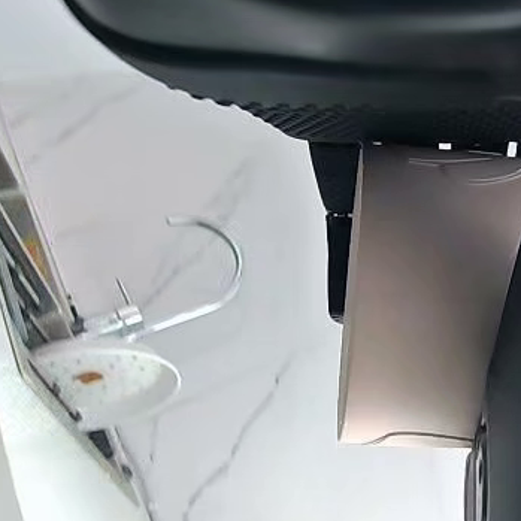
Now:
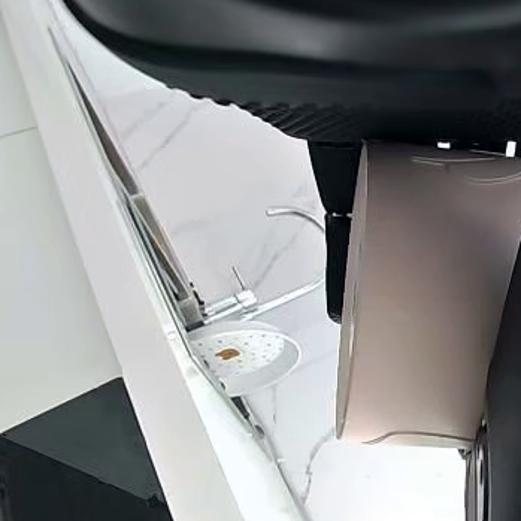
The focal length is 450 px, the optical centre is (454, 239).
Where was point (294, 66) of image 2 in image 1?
on the gripper
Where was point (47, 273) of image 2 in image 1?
out of view
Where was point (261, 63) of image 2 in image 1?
on the gripper
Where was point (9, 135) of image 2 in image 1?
out of view
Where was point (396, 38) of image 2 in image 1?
on the gripper
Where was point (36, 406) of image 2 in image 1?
out of view
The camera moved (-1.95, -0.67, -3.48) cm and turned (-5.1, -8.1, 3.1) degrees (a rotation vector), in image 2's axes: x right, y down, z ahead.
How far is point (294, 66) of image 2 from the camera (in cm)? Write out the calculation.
In image 1: it moves with the camera, so can't triangulate
Estimated depth ≈ 5.8 cm
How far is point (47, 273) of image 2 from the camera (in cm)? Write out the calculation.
In image 1: out of view, so can't triangulate
Estimated depth ≈ 42.2 cm
